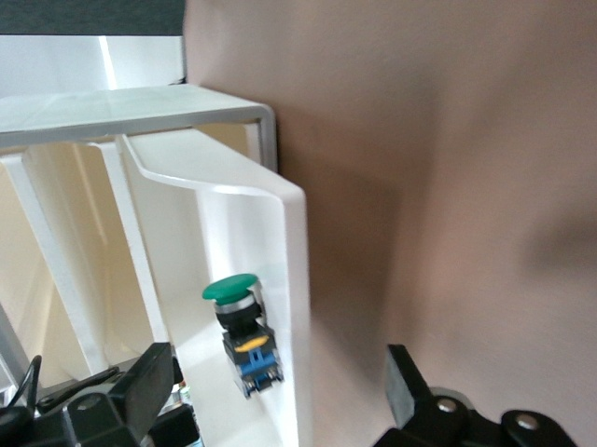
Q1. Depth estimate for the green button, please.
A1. 0.24 meters

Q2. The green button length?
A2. 0.04 meters

